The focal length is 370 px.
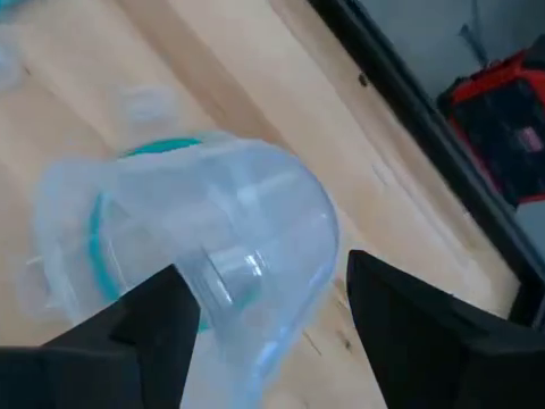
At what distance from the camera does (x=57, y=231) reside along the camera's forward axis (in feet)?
0.566

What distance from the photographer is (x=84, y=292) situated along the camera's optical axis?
17.4 cm

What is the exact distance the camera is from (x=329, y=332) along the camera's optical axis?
240 millimetres

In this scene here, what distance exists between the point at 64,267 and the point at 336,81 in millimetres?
221

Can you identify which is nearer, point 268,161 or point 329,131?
point 268,161

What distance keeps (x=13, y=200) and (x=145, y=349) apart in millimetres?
150

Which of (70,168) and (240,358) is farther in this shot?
(240,358)

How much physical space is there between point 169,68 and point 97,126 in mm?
57

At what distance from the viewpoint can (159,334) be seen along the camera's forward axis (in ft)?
0.217

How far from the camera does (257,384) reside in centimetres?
20.9

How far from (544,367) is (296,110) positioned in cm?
22.6

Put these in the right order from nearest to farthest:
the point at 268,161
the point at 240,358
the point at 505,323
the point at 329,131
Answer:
the point at 505,323 < the point at 240,358 < the point at 268,161 < the point at 329,131

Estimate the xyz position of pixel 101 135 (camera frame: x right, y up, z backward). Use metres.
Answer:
(-0.091, 0.037, -0.190)

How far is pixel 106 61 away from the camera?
0.198m

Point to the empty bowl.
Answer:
(210, 245)

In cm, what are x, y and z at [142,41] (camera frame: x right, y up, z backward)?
(-7.6, 9.5, -21.0)

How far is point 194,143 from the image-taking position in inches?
8.41

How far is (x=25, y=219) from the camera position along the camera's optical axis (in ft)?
0.547
